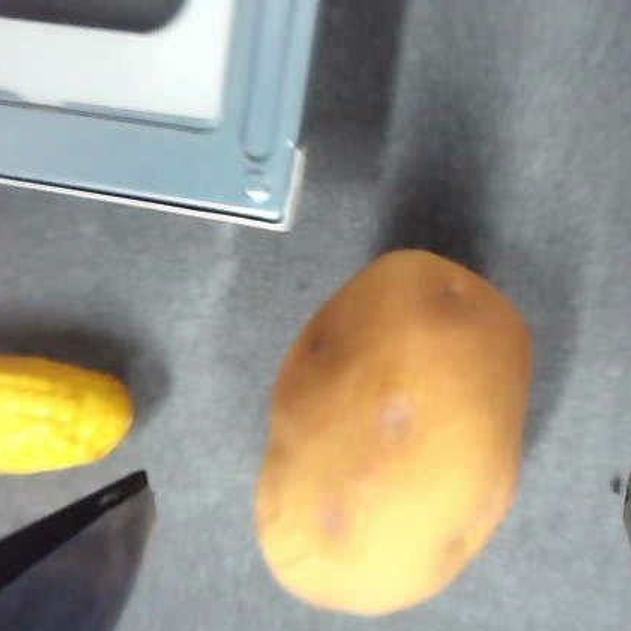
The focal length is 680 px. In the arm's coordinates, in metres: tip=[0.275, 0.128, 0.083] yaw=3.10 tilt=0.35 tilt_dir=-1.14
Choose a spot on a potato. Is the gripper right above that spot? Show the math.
Potato: pixel (388, 480)
Going straight down, the gripper lands at: (406, 466)
Offset right in the image ≈ -0.004 m
Offset up in the image ≈ -0.003 m
Image right, in the arm's axes = (cos(yaw), sin(yaw)) = (cos(3.10), sin(3.10)) = (-0.999, 0.042)
Image up, in the arm's axes = (-sin(yaw), cos(yaw)) = (-0.042, -0.999)
Move = offset right × image right + offset up × image up = -0.004 × (-0.999, 0.042) + (-0.003) × (-0.042, -0.999) = (0.004, 0.003) m
Target = tip + move = (0.275, 0.128) + (0.004, 0.003) = (0.279, 0.131) m
Distance to move = √(0.004² + 0.003²) = 0.005 m
Lined up (within 0.02 m)? 0.005 < 0.02, so yes
